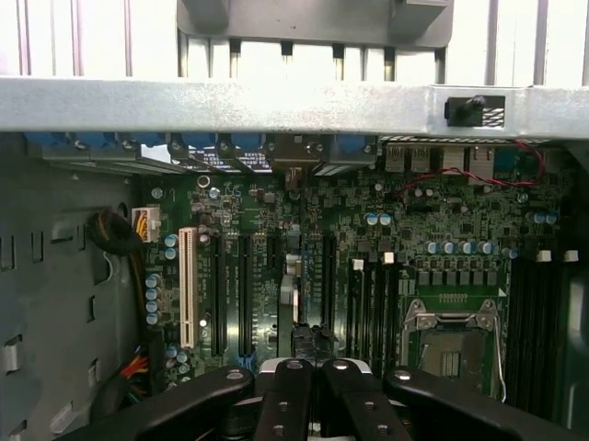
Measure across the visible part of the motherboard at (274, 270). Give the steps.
Physical size ~ 27.3 cm
Edges: (147, 269), (511, 272)
Size in pixels = sqrt((511 - 147)**2 + (272 - 269)**2) = 364 px
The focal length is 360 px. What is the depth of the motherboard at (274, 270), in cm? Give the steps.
Depth = focal length * physical size / size in pixels = 360 * 27.3 / 364 = 27.0 cm
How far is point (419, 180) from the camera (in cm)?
23.5
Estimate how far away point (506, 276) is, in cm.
27.3
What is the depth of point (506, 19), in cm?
28.0
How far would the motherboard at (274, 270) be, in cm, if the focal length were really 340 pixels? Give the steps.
Depth = focal length * physical size / size in pixels = 340 * 27.3 / 364 = 25.5 cm
